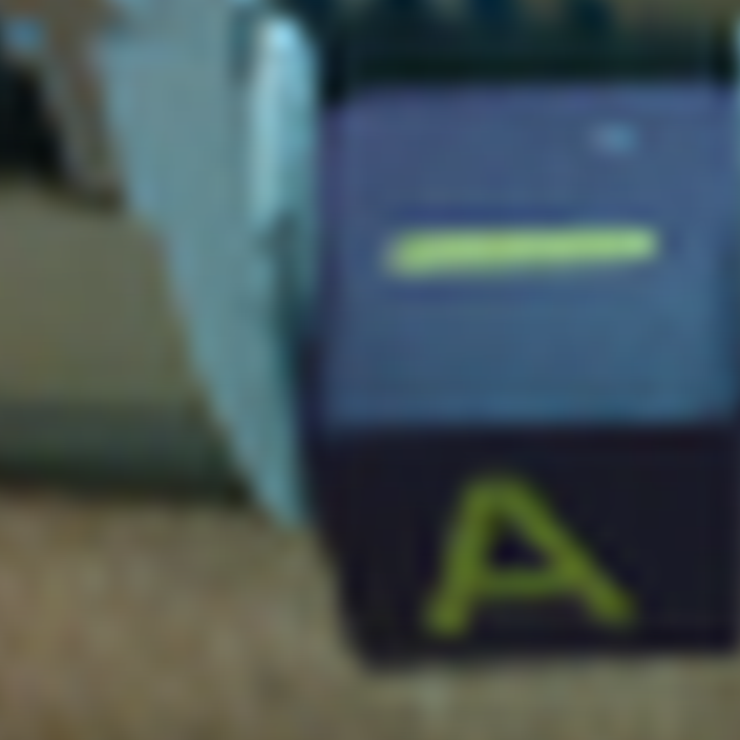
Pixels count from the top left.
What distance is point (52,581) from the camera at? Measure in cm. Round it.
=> 45 centimetres
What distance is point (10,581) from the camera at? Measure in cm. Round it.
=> 45 centimetres
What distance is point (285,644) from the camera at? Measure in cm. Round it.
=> 44 centimetres
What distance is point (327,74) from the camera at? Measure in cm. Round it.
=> 37 centimetres
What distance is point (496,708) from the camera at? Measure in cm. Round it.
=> 43 centimetres
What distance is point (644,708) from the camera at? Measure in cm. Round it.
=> 43 centimetres
